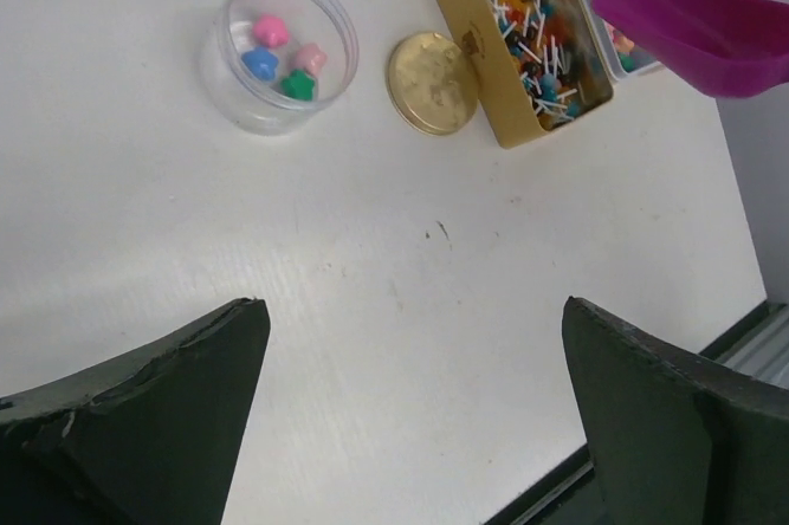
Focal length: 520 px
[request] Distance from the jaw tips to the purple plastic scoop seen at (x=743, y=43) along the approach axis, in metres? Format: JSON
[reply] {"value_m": 0.181}
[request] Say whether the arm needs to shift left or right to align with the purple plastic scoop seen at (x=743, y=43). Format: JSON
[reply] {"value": "right"}
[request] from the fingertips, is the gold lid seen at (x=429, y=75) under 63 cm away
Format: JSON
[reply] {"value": true}
